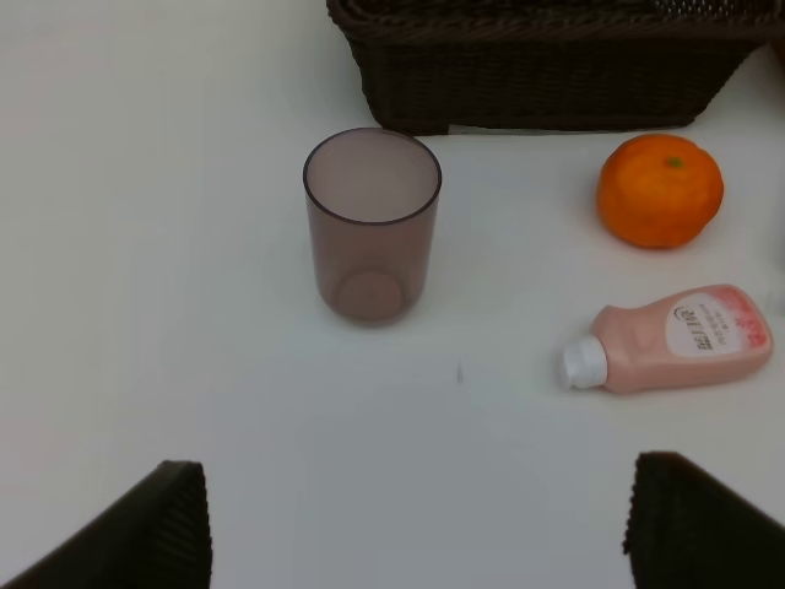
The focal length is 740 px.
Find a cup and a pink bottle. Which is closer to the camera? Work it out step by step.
Cup: pixel (371, 223), depth: about 35.7 cm
Pink bottle: pixel (681, 342), depth: about 40.3 cm
Compare the depths: 35.7 < 40.3
Closer: cup
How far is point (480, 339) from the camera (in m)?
0.44
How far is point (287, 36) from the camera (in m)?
0.60
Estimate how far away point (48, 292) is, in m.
0.45
